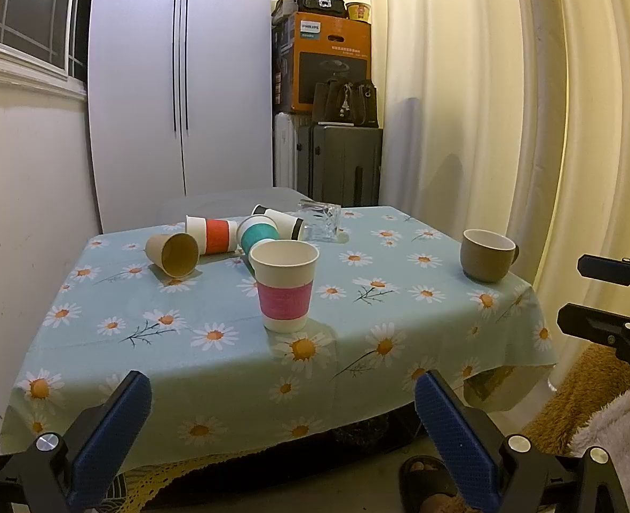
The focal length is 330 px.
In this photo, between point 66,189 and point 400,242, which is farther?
point 66,189

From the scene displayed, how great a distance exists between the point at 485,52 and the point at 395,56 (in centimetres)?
47.8

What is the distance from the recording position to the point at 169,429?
0.310 meters

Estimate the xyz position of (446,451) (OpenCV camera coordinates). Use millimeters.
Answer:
(42, 58, 82)

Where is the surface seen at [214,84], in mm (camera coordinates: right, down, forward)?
(-509, -930, 1531)

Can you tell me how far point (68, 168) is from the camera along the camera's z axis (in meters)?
1.131

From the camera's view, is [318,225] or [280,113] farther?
[280,113]

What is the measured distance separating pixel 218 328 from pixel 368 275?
0.831ft

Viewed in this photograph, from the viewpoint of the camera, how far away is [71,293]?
0.417 m

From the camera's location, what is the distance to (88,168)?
142.5cm

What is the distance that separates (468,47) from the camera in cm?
97.5

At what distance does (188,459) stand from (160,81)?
1.714 meters

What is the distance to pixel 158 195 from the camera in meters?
1.638

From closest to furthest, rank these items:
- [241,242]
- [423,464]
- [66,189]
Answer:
[241,242], [423,464], [66,189]

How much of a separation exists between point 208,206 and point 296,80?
0.856 m

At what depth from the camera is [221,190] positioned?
1778 mm

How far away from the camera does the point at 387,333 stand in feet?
1.281

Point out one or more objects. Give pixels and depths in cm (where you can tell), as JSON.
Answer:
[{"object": "brown mug", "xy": [486, 255], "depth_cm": 48.8}, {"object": "daisy tablecloth", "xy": [230, 347], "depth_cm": 34.1}, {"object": "pink-banded paper cup", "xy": [285, 286], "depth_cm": 34.1}, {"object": "clear glass", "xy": [318, 220]}]
